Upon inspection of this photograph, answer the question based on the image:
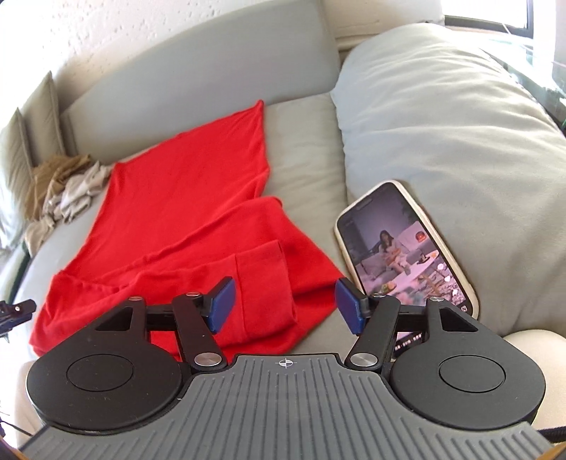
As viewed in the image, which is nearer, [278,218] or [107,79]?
[278,218]

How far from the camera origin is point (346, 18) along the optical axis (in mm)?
520

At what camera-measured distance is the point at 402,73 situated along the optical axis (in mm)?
324

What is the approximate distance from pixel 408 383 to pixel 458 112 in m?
0.293

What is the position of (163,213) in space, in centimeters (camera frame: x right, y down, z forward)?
(-19.1, -1.7, 36.8)

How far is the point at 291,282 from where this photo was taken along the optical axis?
0.213 m

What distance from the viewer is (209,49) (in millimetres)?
495

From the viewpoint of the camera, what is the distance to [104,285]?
0.276 metres

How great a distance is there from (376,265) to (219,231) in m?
0.167

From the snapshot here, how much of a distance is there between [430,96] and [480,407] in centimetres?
33.5

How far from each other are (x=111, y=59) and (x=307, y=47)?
0.645m

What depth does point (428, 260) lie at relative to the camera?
18.6 cm

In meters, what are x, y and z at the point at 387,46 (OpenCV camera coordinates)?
(0.189, -0.344, 0.399)

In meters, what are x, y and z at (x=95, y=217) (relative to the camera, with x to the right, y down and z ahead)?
(-0.411, -0.016, 0.449)

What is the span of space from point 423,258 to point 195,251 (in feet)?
0.742

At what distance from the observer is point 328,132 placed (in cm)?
41.5

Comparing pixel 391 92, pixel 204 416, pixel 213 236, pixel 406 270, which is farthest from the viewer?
pixel 391 92

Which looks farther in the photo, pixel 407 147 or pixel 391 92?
pixel 391 92

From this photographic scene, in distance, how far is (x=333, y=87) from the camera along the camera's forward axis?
507mm

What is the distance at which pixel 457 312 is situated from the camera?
0.248ft

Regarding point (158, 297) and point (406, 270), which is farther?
point (158, 297)

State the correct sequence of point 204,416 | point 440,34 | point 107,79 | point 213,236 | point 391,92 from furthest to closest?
point 107,79 > point 440,34 > point 391,92 > point 213,236 > point 204,416
